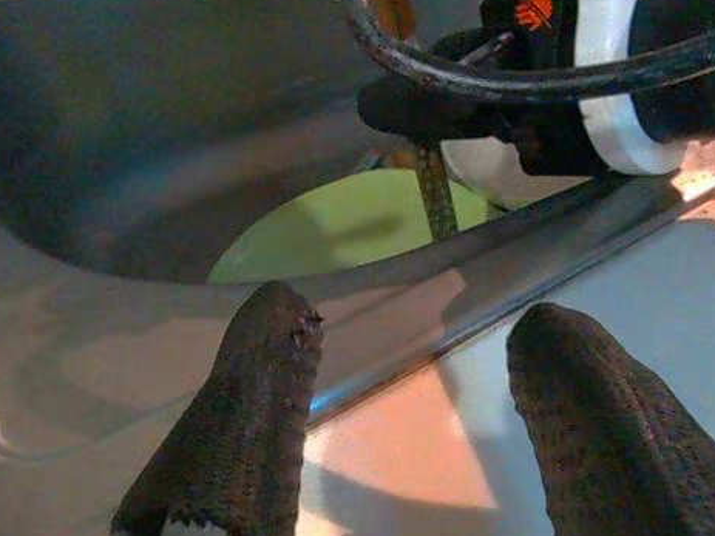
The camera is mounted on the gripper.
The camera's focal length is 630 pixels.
### The spot at (649, 167) — depth? Round it.
17 cm

### What depth does the camera see the spot at (654, 441) at? Round it.
7 cm

### Check which of the spot at (93, 522) and the spot at (277, 141) is farther from the camera.
the spot at (277, 141)

### Which one is more in the foreground, the spot at (411, 454) or the spot at (626, 386)?
the spot at (626, 386)

### i need the depth for the spot at (107, 346)
Round it.
14 cm

### How far does the spot at (649, 167) sit from the spot at (626, 386)? Round it.
12 cm

### Calculate the distance from the spot at (277, 141) to the spot at (654, 441). Round it.
48 cm

